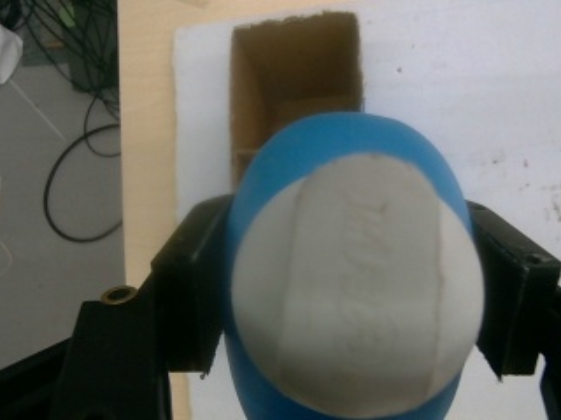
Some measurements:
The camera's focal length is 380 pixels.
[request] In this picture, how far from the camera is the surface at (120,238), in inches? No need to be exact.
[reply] 48in.
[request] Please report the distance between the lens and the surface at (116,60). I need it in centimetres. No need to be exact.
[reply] 120cm.
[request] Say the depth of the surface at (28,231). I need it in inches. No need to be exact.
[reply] 50in.
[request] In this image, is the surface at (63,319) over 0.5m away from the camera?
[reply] Yes.
